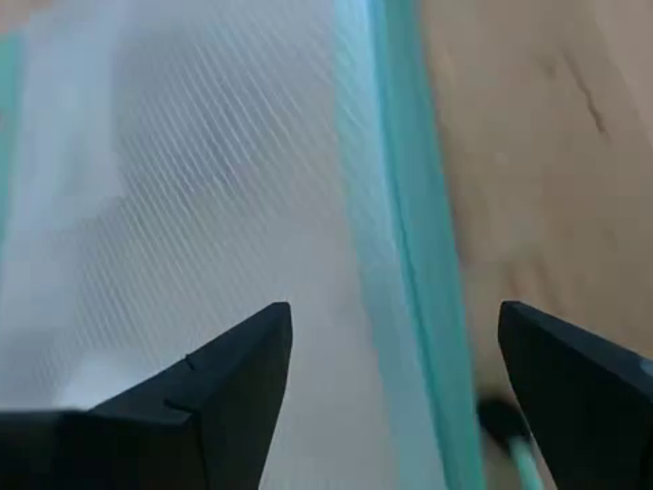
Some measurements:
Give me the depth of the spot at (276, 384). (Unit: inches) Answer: Estimated at 3.7 in.
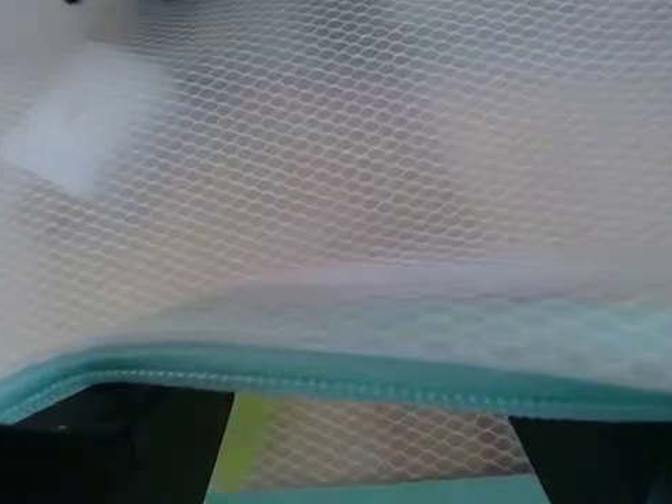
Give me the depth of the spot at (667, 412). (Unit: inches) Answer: Estimated at 2.4 in.
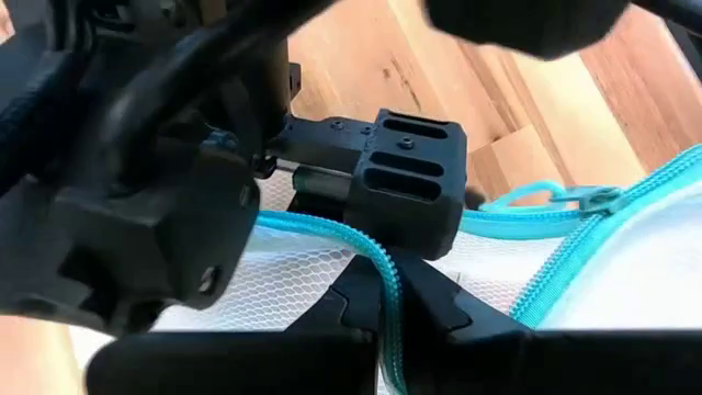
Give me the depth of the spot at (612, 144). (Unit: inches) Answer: Estimated at 8.4 in.
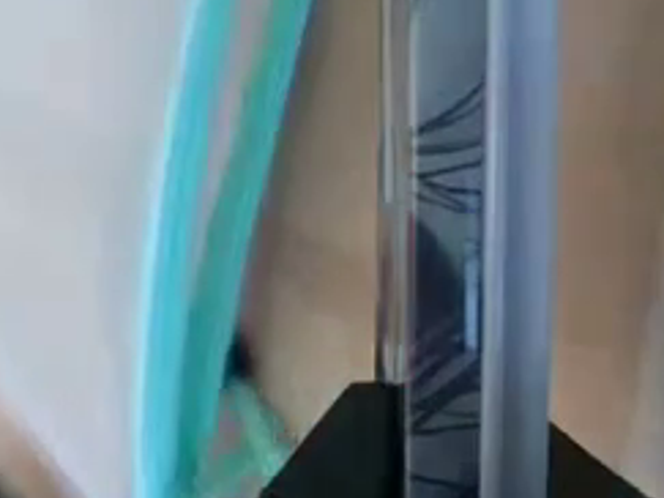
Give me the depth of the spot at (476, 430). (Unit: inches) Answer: Estimated at 2.6 in.
